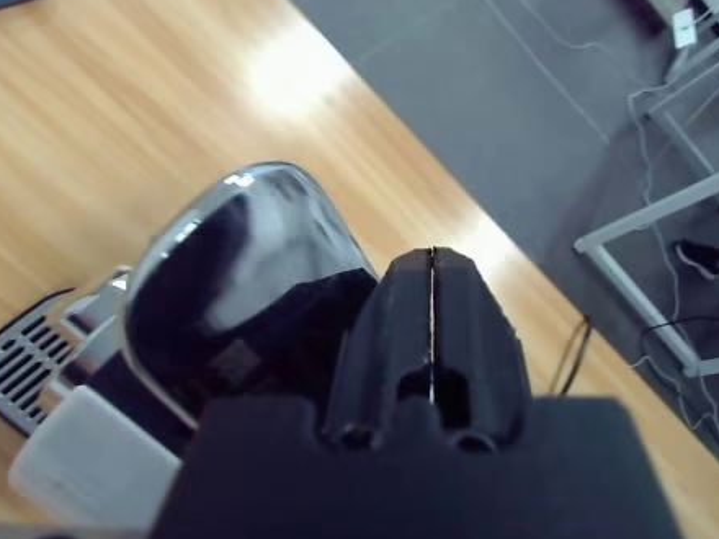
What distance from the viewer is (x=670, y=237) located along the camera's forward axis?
84.52 inches

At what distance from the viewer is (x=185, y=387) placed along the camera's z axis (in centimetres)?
12.2

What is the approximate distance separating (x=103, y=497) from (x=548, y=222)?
5.950ft

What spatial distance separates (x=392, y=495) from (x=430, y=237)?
0.44 meters

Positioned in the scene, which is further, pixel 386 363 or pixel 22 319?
pixel 22 319

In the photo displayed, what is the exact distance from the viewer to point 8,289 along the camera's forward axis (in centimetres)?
31.1

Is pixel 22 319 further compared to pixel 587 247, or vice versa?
pixel 587 247

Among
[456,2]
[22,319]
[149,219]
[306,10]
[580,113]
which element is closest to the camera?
[22,319]

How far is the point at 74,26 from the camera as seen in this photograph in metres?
0.39

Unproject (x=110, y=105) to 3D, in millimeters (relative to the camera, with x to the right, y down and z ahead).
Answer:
(-181, -120, 381)

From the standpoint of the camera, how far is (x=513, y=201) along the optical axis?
1.71 m

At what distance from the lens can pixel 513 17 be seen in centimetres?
217.7

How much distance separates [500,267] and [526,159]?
4.851ft

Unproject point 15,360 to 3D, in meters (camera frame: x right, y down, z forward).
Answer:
(-0.187, 0.050, 0.284)

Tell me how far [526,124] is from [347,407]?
2.05 m

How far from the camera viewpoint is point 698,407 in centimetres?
177.5

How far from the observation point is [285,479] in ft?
0.17

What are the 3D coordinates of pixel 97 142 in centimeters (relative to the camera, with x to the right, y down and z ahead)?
(-18.4, -8.9, 36.7)

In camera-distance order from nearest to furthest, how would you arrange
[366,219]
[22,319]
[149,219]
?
[22,319] < [149,219] < [366,219]

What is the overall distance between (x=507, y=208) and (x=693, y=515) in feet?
4.21

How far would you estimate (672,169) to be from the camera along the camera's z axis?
2382 mm

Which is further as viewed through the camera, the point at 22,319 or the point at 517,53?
the point at 517,53

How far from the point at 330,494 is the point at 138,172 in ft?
1.22
